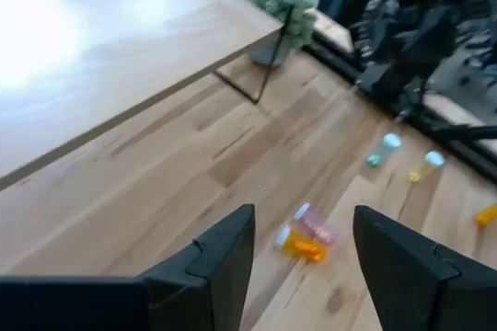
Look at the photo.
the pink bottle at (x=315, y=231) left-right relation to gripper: right
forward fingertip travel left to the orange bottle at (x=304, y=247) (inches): 8.9
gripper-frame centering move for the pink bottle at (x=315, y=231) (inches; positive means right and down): [1.3, 6.5]
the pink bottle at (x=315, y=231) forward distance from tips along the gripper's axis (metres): 0.258
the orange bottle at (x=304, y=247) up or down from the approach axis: down
